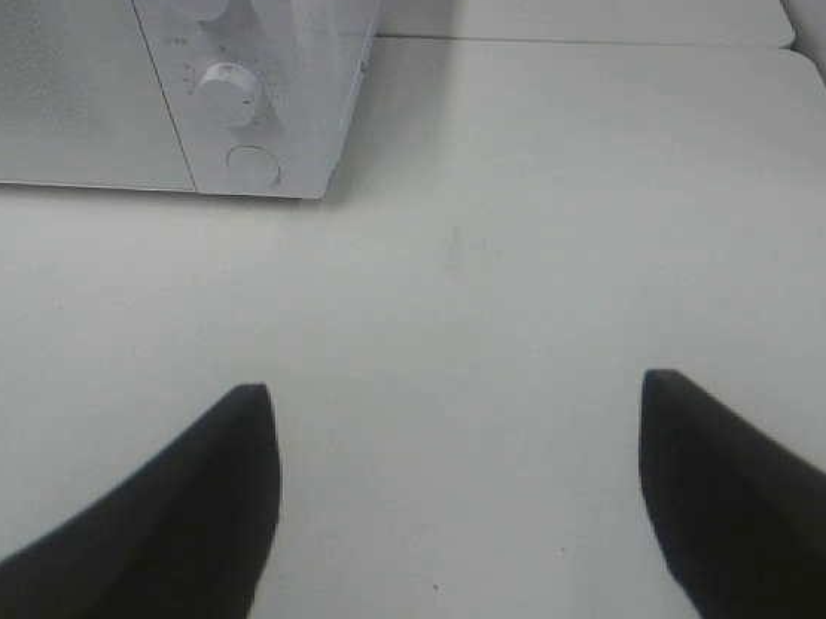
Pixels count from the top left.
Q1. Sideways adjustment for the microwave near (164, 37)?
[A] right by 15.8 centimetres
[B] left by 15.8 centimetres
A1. B

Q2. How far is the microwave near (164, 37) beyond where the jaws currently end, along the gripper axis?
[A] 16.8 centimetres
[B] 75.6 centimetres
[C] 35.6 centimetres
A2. C

